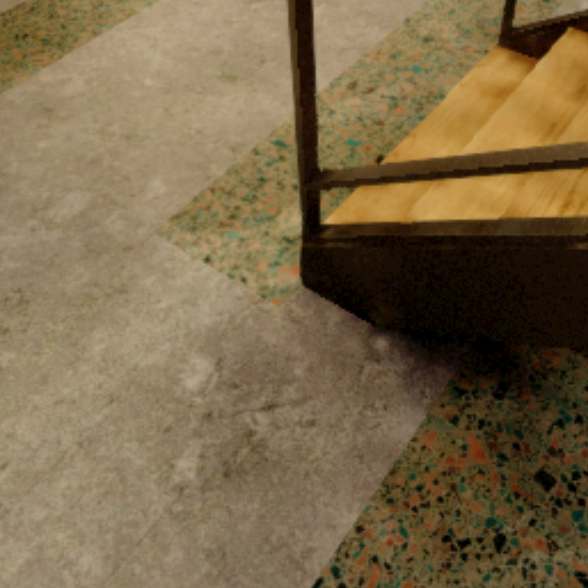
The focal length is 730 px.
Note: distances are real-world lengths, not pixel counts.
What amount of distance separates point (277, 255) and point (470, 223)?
2.45 feet

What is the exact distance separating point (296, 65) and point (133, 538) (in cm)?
110

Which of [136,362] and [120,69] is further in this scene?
[120,69]

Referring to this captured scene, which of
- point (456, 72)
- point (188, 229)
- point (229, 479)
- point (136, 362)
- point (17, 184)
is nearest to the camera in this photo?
point (229, 479)

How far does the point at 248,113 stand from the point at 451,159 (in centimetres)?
129

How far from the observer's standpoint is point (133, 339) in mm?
2062

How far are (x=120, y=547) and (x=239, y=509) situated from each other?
265 millimetres

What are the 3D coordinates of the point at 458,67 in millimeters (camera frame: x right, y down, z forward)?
(651, -897, 2741)

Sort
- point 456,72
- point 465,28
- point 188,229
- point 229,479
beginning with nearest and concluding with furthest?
1. point 229,479
2. point 188,229
3. point 456,72
4. point 465,28

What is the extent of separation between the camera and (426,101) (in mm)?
2622

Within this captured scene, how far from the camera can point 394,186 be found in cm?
213

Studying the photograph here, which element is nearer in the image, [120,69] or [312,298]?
[312,298]

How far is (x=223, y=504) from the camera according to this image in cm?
178

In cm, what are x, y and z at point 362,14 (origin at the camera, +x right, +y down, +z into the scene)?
(30, -122, 301)

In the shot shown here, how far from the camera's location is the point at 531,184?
5.44 feet

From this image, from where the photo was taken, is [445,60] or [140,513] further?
[445,60]

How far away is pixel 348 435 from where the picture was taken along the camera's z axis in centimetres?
186

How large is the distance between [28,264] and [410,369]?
46.1 inches

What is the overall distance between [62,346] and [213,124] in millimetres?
978

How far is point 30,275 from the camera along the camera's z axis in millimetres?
2219

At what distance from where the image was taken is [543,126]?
2019mm

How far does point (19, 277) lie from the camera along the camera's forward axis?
222 centimetres

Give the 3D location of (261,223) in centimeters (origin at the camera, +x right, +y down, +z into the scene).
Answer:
(-10, -24, 230)
